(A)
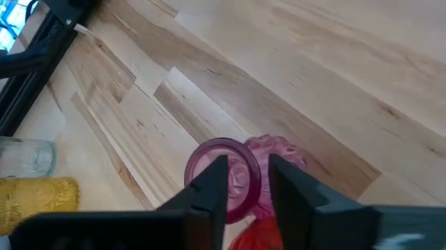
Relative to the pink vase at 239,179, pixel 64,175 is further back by 226 mm.
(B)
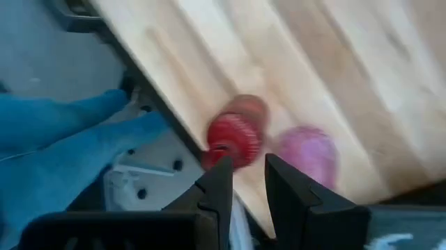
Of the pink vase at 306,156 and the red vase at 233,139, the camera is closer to the red vase.
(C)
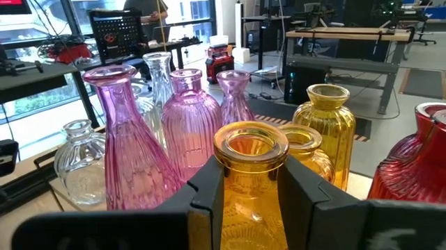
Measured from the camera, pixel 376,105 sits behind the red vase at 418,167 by 2617 mm.
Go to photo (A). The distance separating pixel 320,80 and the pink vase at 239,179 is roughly 139 mm.
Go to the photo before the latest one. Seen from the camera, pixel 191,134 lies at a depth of 329 mm.
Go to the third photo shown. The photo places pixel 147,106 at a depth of 276 mm.
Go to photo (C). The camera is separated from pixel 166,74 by 304 mm.
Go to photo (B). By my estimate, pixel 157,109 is 330 mm from the camera.
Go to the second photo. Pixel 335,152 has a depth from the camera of 283 mm.
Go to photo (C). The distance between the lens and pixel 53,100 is 3121 mm.
